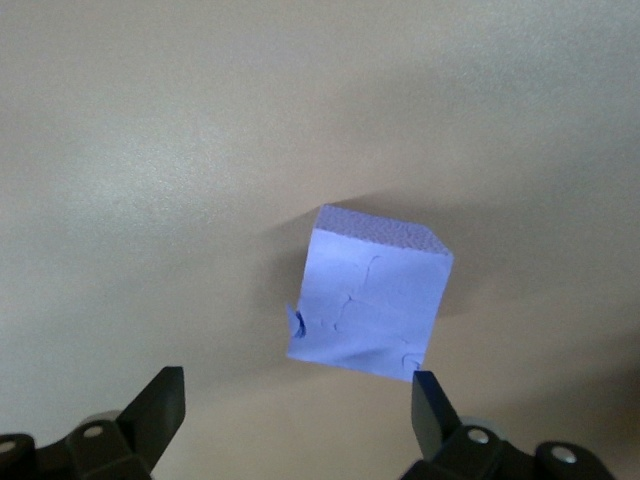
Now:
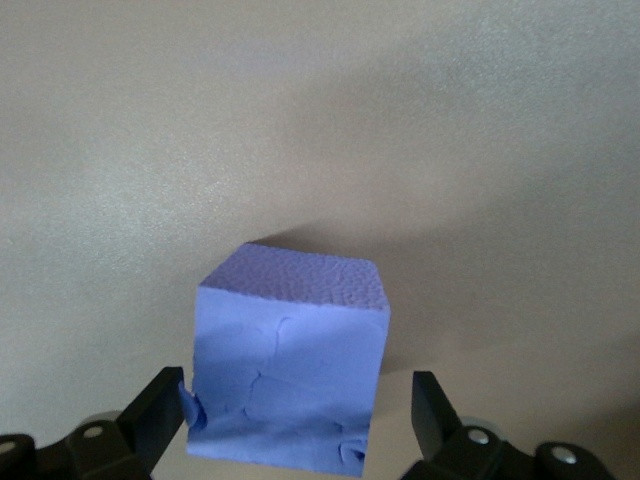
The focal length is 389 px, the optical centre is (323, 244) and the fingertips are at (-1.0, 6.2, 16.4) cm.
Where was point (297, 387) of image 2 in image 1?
[378, 309]
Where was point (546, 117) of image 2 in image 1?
[578, 118]
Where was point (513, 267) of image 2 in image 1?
[539, 239]
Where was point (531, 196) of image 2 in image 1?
[559, 182]
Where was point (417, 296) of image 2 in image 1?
[459, 257]
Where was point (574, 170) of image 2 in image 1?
[596, 163]
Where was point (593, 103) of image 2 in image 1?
[617, 110]
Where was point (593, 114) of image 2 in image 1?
[616, 119]
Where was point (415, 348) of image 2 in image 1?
[452, 300]
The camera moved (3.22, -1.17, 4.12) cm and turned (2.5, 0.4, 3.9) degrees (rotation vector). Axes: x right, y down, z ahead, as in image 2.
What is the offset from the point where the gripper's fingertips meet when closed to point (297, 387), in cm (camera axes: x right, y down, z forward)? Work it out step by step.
In image 1: (378, 309)
Lens distortion: small
Corrected for the turn = (378, 309) rotated by (-2.5, -0.4, -3.9) degrees = (381, 323)
Shift in x = 381 - 297 = 84 px
Pixels from centre = 381 - 323 = 58 px
Depth = (focal length * move right - pixels from centre * move ahead) / shift = (389 * 3.22 - 58 * 4.12) / 84 = (1252.58 - 238.96) / 84 = 1013.62 / 84 = 12.1 cm
Right of the camera = (x - centre x) * depth / focal length = (297 - 323) * 12.1 / 389 = -0.8 cm
Down from the camera = (y - centre y) * depth / focal length = (387 - 244) * 12.1 / 389 = 4.4 cm
Offset = (right, down, depth) - fingertips = (-0.8, 4.4, 12.1) - (-1.0, 6.2, 16.4) = (0.2, -1.8, -4.3) cm
Between the fingers? no
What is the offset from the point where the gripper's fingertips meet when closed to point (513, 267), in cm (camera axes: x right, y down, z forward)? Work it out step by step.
In image 1: (539, 239)
Lens distortion: small
Corrected for the turn = (539, 239) rotated by (-2.5, -0.4, -3.9) degrees = (535, 241)
Shift in y = 241 - 267 = -26 px
Pixels from centre = 241 - 244 = -3 px
Depth = (focal length * move down - pixels from centre * move ahead) / shift = (389 * (-1.17) - (-3) * 4.12) / (-26) = (-455.13 - (-12.36)) / (-26) = -442.77 / (-26) = 17.0 cm
Right of the camera = (x - centre x) * depth / focal length = (513 - 323) * 17.0 / 389 = 8.3 cm
Down from the camera = (y - centre y) * depth / focal length = (267 - 244) * 17.0 / 389 = 1.0 cm
Offset = (right, down, depth) - fingertips = (8.3, 1.0, 17.0) - (-1.0, 6.2, 16.4) = (9.3, -5.2, 0.6) cm
Between the fingers? no
